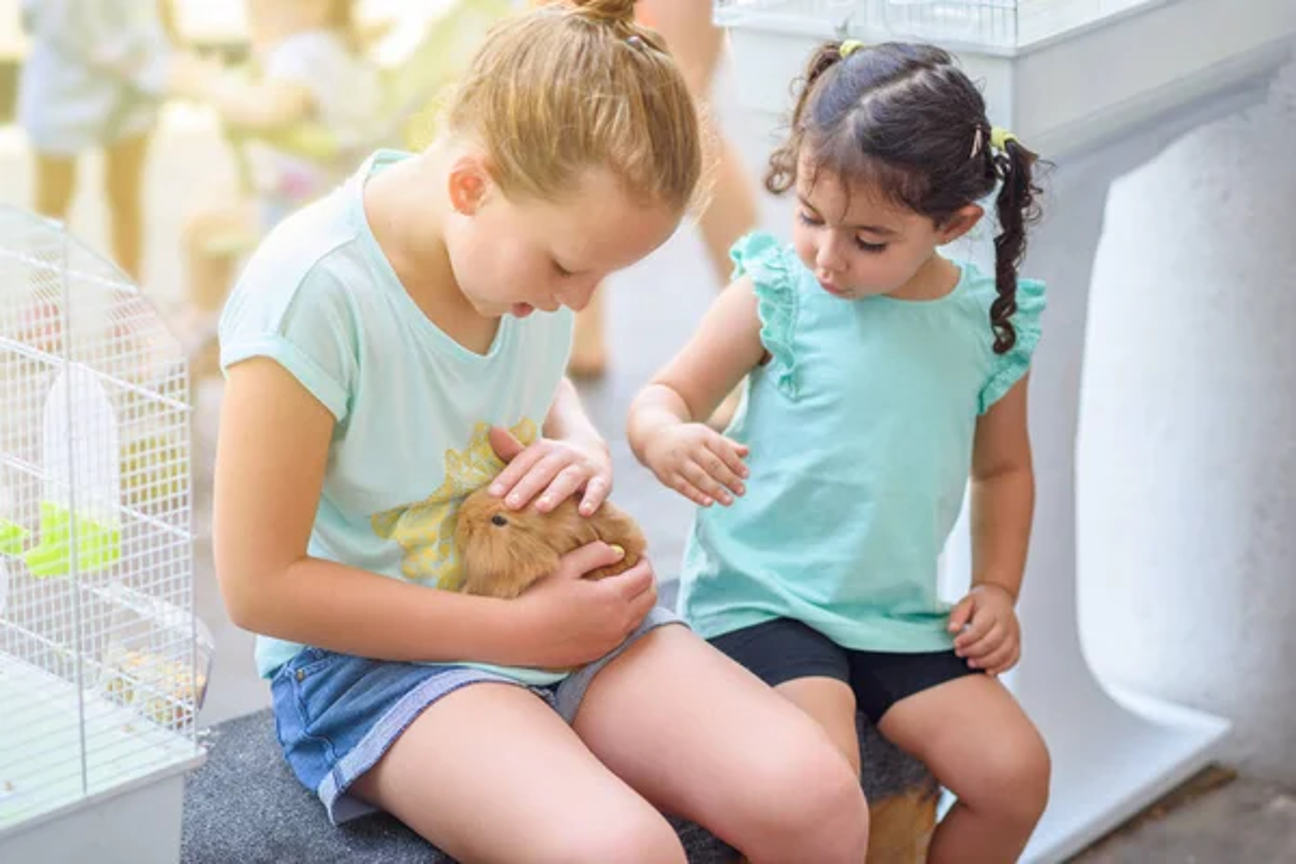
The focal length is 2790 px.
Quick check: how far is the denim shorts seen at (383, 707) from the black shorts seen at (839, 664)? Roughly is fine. Roughly 39 cm in a straight line.
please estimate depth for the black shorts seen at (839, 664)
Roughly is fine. I'd estimate 218 cm.
